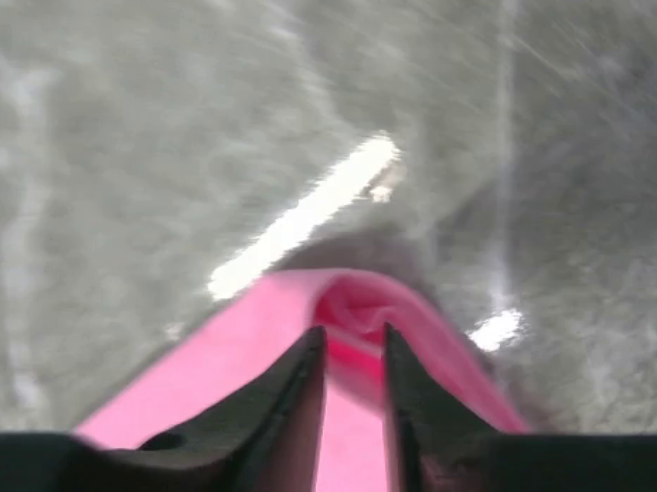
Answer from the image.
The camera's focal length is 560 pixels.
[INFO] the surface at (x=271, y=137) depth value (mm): 179
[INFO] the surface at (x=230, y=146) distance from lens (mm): 185
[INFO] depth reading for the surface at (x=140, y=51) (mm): 186
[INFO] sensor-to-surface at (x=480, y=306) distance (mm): 170
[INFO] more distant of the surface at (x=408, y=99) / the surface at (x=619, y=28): surface at (x=408, y=99)
